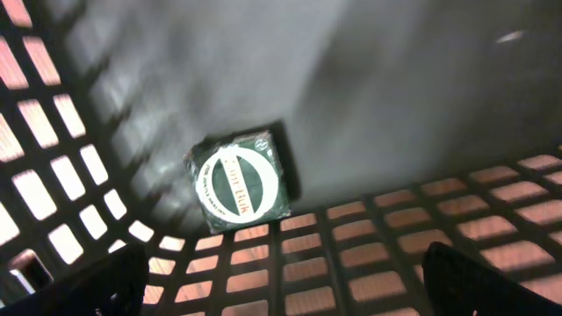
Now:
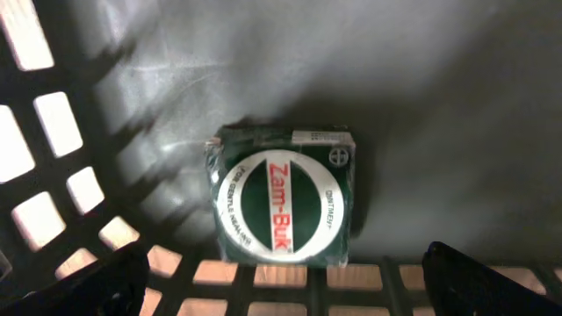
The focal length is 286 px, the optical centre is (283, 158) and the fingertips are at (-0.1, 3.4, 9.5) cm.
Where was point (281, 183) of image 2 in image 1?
[233, 170]
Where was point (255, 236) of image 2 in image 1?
[227, 209]
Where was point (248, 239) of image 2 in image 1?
[223, 212]
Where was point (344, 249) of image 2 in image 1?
[285, 203]
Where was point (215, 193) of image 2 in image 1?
[195, 185]
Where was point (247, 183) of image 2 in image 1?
[213, 174]
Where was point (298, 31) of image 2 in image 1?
[222, 80]
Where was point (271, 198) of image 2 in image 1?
[230, 181]
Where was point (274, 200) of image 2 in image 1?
[232, 182]
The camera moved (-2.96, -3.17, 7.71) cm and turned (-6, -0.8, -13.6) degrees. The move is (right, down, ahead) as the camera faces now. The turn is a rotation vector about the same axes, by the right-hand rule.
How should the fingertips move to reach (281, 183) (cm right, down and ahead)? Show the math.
Match in image 1: (233, 170)
Lens distortion: small
Corrected for the turn = (233, 170) rotated by (6, 0.8, 13.6) degrees = (239, 129)
Shift in y = 129 - 183 = -54 px
Pixels from centre = 129 - 158 = -29 px
Depth = (focal length * move down - pixels from centre * move ahead) / shift = (286 * (-3.17) - (-29) * 7.71) / (-54) = (-906.62 - (-223.59)) / (-54) = -683.03 / (-54) = 12.6 cm
Right of the camera = (x - centre x) * depth / focal length = (281 - 283) * 12.6 / 286 = -0.1 cm
Down from the camera = (y - centre y) * depth / focal length = (183 - 158) * 12.6 / 286 = 1.1 cm
From the fingertips = (right, down, depth) - fingertips = (-0.1, 1.1, 12.6) - (-0.1, 3.4, 9.5) = (0.0, -2.3, 3.1) cm
Between the fingers? no
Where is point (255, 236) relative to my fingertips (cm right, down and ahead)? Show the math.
Match in image 1: (227, 209)
Lens distortion: small
Corrected for the turn = (227, 209) rotated by (6, 0.8, 13.6) degrees = (225, 165)
Shift in y = 165 - 236 = -71 px
Pixels from centre = 165 - 158 = 7 px
Depth = (focal length * move down - pixels from centre * move ahead) / shift = (286 * (-3.17) - 7 * 7.71) / (-71) = (-906.62 - 53.97) / (-71) = -960.59 / (-71) = 13.5 cm
Right of the camera = (x - centre x) * depth / focal length = (255 - 283) * 13.5 / 286 = -1.3 cm
Down from the camera = (y - centre y) * depth / focal length = (236 - 158) * 13.5 / 286 = 3.7 cm
From the fingertips = (right, down, depth) - fingertips = (-1.3, 3.7, 13.5) - (-0.1, 3.4, 9.5) = (-1.2, 0.3, 4.0) cm
Between the fingers? no
